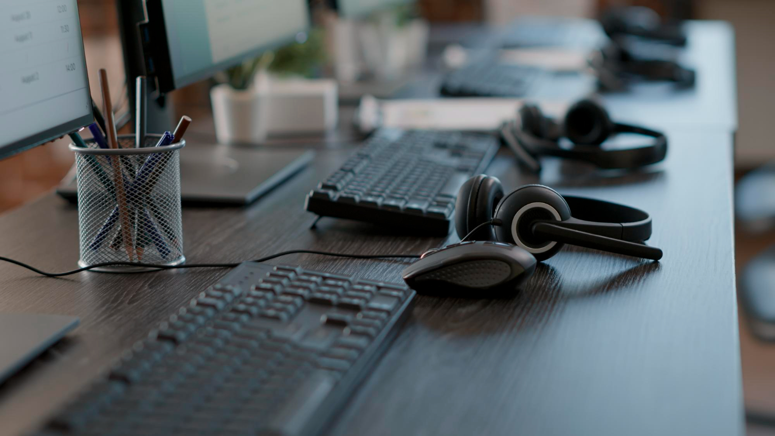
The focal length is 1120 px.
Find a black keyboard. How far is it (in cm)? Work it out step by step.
Pixel: (405, 180)
Endpoints: (306, 207), (497, 150)
Apparent size = sqrt((497 - 306)^2 + (207 - 150)^2) = 199 px
Real size ≈ 19.8 cm
Depth = focal length * real size / apparent size = 1120 * 19.8 / 199 = 111.4 cm
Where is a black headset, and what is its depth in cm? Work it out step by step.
Pixel: (549, 220)
Endpoints: (456, 205), (661, 250)
Apparent size = sqrt((661 - 456)^2 + (250 - 205)^2) = 210 px
Real size ≈ 18.1 cm
Depth = focal length * real size / apparent size = 1120 * 18.1 / 210 = 96.5 cm
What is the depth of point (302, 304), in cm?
86.9
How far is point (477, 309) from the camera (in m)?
0.901
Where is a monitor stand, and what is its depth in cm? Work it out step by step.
Pixel: (226, 173)
Endpoints: (57, 192), (312, 157)
Apparent size = sqrt((312 - 57)^2 + (192 - 157)^2) = 257 px
Real size ≈ 27.9 cm
Depth = focal length * real size / apparent size = 1120 * 27.9 / 257 = 121.6 cm
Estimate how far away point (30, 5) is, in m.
0.909
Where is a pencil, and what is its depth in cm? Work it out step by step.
Pixel: (116, 164)
Endpoints: (102, 69), (130, 260)
Apparent size = sqrt((130 - 102)^2 + (260 - 69)^2) = 193 px
Real size ≈ 16.5 cm
Depth = focal length * real size / apparent size = 1120 * 16.5 / 193 = 95.8 cm
